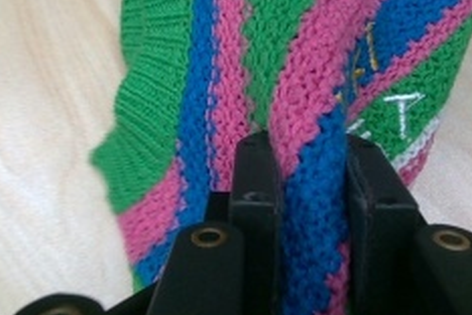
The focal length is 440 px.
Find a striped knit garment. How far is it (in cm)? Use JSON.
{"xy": [299, 13], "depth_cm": 10.0}
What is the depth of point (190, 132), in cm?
12.5
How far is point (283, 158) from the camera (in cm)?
9.0
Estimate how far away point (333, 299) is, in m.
0.079
